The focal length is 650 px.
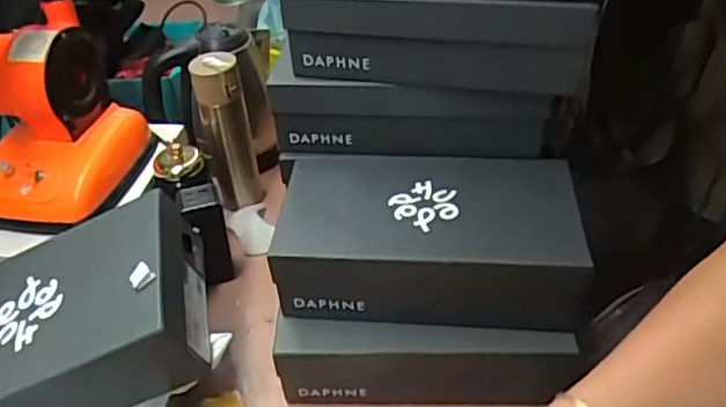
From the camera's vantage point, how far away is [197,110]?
3.036ft

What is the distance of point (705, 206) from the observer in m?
1.02

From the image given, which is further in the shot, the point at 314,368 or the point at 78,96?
the point at 78,96

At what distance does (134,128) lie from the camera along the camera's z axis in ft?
2.91

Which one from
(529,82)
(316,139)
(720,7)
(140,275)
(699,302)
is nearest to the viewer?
(699,302)

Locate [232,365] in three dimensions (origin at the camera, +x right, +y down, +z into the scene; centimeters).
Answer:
(-15.6, 19.4, 76.8)

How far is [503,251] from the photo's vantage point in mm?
604

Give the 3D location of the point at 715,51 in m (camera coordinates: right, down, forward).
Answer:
(0.505, -0.220, 0.965)

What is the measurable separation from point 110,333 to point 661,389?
1.415 feet

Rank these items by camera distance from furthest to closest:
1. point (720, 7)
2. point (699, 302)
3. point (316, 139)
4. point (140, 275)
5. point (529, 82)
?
point (720, 7) > point (316, 139) > point (529, 82) > point (140, 275) > point (699, 302)

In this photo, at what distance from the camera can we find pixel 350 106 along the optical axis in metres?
0.71

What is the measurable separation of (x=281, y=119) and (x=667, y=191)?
65.7 cm

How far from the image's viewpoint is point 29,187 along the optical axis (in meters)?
0.74

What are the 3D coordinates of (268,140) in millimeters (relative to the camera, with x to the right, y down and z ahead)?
(-156, -104, 1048)

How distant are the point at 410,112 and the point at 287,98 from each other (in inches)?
5.28

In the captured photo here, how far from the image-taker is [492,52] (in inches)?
24.92

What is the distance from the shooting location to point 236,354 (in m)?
0.78

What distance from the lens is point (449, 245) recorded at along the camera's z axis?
62.1 centimetres

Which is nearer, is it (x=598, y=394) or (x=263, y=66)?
(x=598, y=394)

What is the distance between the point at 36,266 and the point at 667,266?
0.92 m

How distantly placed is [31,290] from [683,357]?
0.57 m

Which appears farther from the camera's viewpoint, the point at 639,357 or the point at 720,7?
the point at 720,7

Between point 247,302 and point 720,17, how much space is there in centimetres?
78.0
